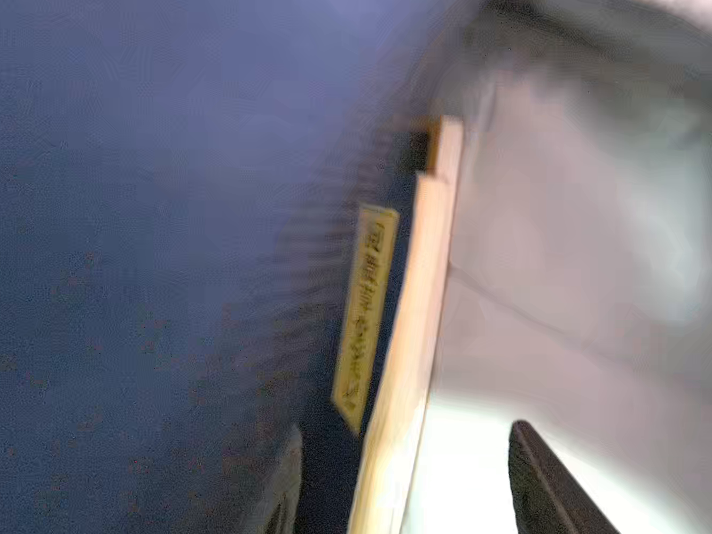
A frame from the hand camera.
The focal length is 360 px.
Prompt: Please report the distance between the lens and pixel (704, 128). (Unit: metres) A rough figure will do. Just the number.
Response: 0.11

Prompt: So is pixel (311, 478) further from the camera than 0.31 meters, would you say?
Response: no

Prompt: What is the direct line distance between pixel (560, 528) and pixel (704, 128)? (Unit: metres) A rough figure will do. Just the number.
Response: 0.13

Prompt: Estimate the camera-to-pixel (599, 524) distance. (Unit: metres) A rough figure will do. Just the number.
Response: 0.06

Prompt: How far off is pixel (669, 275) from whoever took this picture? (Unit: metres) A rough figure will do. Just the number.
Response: 0.11

